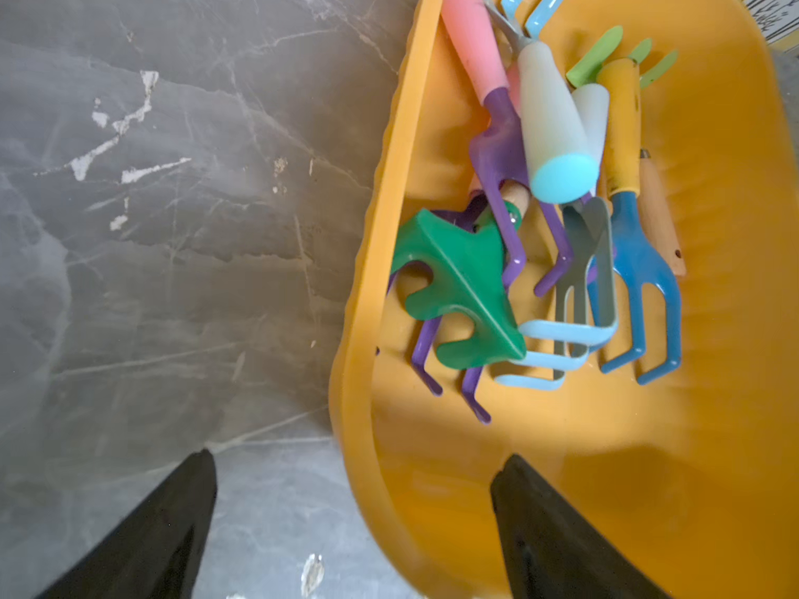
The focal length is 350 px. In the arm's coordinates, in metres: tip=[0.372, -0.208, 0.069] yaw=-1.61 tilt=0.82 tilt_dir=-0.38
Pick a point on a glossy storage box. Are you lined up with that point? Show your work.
Glossy storage box: pixel (700, 466)
Where the gripper would land, going straight down: (349, 473)
Offset right in the picture ≈ 0.227 m
Offset up in the picture ≈ -0.020 m
Picture right, in the arm's axes = (cos(yaw), sin(yaw)) = (cos(-1.61), sin(-1.61)) = (-0.039, -0.999)
Picture up, in the arm's axes = (-sin(yaw), cos(yaw)) = (0.999, -0.039)
Move = offset right · picture right + offset up · picture up = 0.227 · (-0.039, -0.999) + (-0.020) · (0.999, -0.039) = (-0.029, -0.226) m
New position = tip + move = (0.372, -0.208) + (-0.029, -0.226) = (0.343, -0.434) m
Length of the move = √((-0.029)² + (-0.226)²) = 0.228 m
Lined up (within 0.02 m)? 0.228 ≥ 0.02, so no
